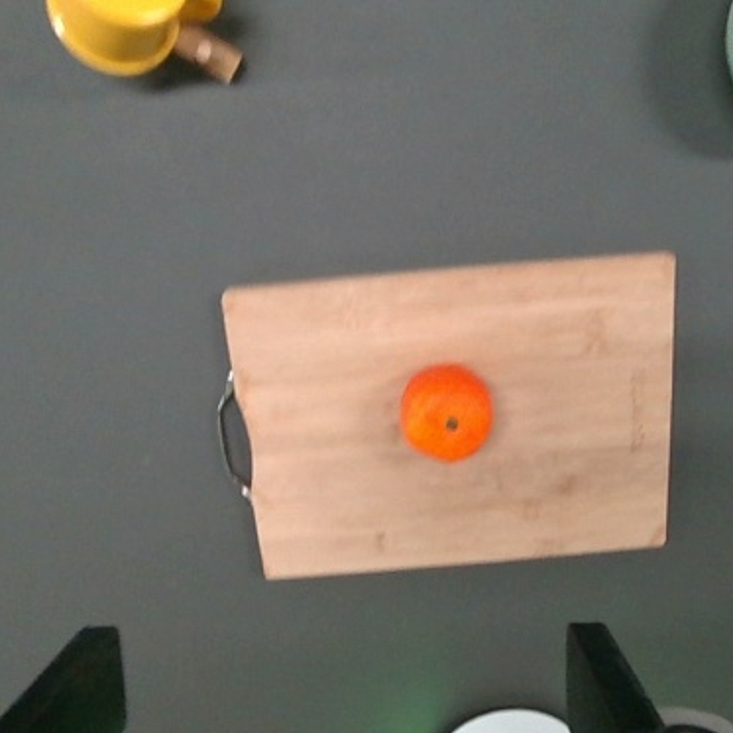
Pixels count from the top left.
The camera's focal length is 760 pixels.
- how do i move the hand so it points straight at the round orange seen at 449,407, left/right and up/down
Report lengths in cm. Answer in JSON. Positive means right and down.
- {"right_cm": 4.6, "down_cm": -1.6}
